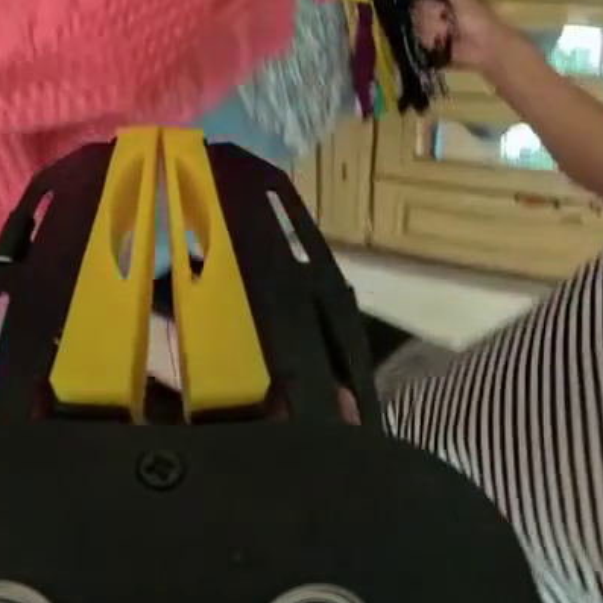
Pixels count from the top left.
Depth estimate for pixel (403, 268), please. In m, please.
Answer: 1.9 m
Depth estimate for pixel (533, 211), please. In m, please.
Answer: 1.6 m
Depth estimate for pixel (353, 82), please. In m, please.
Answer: 0.8 m
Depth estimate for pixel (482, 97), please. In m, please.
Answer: 1.4 m
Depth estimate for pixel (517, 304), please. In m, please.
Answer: 1.7 m
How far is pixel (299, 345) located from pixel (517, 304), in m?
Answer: 1.9 m
